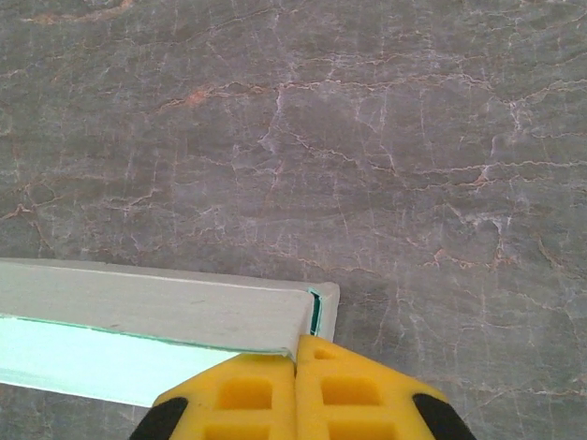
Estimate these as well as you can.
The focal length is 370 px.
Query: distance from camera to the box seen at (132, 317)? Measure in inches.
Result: Estimated at 3.6 inches.
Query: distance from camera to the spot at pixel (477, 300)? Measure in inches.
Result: Estimated at 7.8 inches.
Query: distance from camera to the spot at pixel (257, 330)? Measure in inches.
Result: Estimated at 3.4 inches.
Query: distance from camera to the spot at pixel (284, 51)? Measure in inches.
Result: Estimated at 10.0 inches.
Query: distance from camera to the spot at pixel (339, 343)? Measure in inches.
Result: Estimated at 8.2 inches.
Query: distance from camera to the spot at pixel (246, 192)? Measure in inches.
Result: Estimated at 9.3 inches.
